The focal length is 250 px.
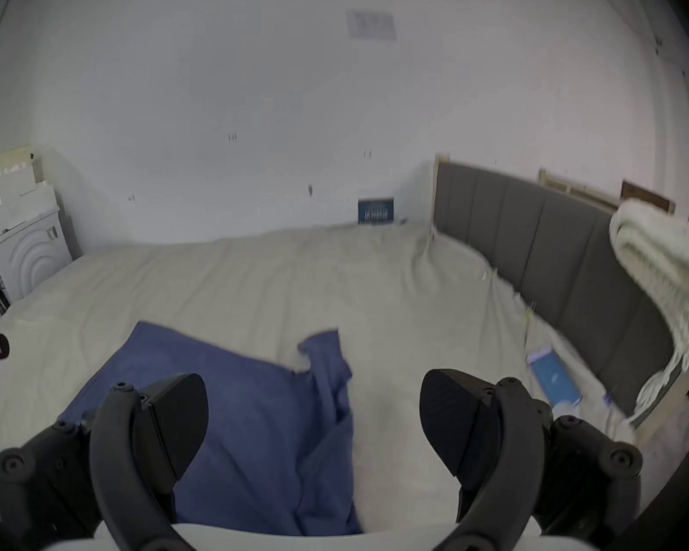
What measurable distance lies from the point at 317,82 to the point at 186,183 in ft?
2.543

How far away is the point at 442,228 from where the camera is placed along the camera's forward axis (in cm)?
101.1

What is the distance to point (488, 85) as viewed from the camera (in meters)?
0.905

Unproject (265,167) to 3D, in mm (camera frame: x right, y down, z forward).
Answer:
(-352, -488, 1009)

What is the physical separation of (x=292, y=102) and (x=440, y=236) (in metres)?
0.833

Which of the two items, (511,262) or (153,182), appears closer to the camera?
(511,262)

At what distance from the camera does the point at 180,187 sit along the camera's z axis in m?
0.980

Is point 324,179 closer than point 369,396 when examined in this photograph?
No

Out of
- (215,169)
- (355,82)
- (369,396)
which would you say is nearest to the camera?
(369,396)

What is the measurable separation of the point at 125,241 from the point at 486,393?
5.411ft

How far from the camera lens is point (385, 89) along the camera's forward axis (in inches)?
35.57

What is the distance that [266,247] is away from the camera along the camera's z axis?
933 millimetres

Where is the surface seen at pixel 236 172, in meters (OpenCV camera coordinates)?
(-0.489, -0.470, 1.000)

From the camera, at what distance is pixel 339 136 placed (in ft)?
3.247

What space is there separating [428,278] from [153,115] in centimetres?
138.6

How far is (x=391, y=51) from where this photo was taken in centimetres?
81.0

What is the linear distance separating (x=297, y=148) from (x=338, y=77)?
0.378 m

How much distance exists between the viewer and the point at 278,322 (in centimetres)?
54.6

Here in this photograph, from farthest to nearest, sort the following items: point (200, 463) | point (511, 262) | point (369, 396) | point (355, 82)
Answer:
point (355, 82), point (511, 262), point (369, 396), point (200, 463)

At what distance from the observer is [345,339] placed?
0.505 metres

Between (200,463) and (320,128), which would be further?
(320,128)

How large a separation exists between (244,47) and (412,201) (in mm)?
1091

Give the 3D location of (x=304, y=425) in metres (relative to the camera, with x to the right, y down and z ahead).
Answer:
(-0.057, 0.235, 0.341)
